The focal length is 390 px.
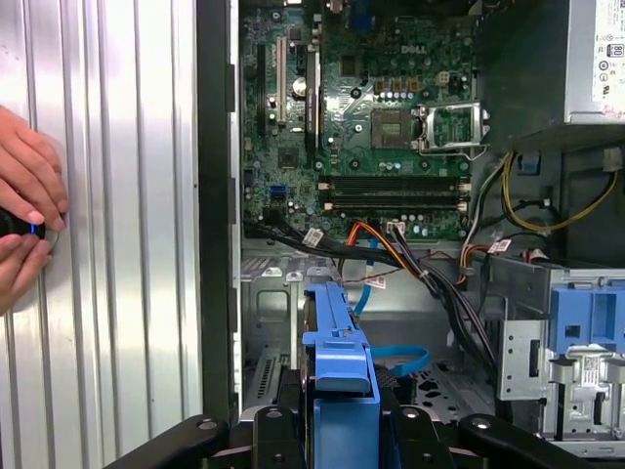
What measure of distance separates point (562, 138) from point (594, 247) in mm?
119

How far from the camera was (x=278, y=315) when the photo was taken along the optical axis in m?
0.440

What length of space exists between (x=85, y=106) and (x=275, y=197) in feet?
0.782

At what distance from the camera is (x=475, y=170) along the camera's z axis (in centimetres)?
42.6

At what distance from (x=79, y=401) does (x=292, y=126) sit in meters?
0.399

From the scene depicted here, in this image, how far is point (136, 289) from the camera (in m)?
0.441

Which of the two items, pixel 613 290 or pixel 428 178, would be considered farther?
pixel 428 178

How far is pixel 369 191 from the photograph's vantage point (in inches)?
16.21

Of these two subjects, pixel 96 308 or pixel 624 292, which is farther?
pixel 96 308

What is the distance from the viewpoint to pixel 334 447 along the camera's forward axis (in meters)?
0.123

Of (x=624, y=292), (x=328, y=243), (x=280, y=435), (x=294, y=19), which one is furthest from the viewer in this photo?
(x=294, y=19)

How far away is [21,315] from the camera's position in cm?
44.1

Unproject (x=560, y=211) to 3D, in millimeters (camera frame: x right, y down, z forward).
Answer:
(279, -31, 428)

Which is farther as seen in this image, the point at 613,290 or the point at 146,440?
the point at 146,440

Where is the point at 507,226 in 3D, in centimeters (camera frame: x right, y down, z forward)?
(21.8, -1.4, 42.6)

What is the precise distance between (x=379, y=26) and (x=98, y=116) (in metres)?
0.322

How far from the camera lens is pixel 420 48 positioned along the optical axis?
0.406 meters

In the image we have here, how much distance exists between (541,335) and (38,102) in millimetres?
541

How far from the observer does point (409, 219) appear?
40.9 centimetres

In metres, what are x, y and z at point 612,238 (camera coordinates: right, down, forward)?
(0.276, 0.000, 0.349)

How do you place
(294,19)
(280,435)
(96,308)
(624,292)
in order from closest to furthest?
(280,435), (624,292), (294,19), (96,308)

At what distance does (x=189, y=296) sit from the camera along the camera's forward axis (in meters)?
0.442

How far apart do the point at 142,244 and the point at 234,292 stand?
0.219 meters
